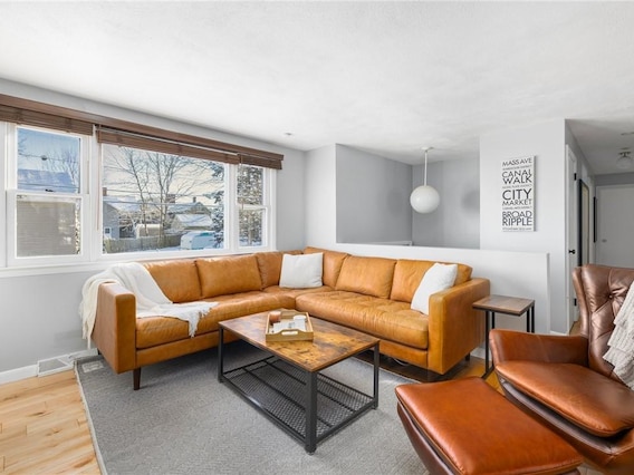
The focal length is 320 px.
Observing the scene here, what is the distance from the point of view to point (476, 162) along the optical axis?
4.95m

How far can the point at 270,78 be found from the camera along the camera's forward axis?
239 cm

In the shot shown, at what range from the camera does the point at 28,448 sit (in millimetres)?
1764

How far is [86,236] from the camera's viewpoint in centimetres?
290

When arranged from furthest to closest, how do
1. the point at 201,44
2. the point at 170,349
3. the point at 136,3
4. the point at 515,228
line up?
the point at 515,228 → the point at 170,349 → the point at 201,44 → the point at 136,3

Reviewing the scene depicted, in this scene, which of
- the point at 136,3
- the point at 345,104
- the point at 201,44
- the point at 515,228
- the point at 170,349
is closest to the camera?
the point at 136,3

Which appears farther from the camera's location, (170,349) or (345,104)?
(345,104)

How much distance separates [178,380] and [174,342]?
29cm

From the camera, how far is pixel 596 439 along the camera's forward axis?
1.17m

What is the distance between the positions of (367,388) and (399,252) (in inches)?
65.9

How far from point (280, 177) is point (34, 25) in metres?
2.81

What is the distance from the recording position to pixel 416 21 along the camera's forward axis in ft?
5.50

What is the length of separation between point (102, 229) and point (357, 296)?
2499 mm

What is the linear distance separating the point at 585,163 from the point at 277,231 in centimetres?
476

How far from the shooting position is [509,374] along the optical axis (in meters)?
1.55

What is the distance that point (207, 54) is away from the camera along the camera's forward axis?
2.07 meters

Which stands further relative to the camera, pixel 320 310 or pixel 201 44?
pixel 320 310

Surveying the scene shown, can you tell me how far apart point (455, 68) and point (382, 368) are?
2336 mm

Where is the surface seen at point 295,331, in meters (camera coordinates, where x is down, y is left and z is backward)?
(0.60, 0.13, -2.04)

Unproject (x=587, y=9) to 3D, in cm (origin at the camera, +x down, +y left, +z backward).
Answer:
(-113, -134, -153)

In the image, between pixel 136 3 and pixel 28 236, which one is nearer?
pixel 136 3

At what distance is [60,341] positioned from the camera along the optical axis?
9.08 ft

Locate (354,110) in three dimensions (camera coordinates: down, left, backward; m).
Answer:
(-1.20, -0.36, -3.03)
